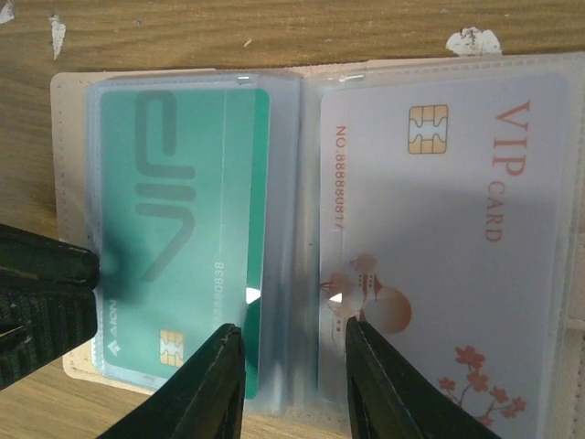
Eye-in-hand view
> To set a cup at the far left of the pair in the image, next to which object should it go, the teal credit card near (184, 159) or the white VIP card near (441, 173)?
a: the white VIP card
b: the teal credit card
b
> An arm moving in from the image's left side grabs the first object it reaches horizontally. Which is it, the white VIP card near (441, 173) or the teal credit card near (184, 159)?
a: the teal credit card
b: the white VIP card
a
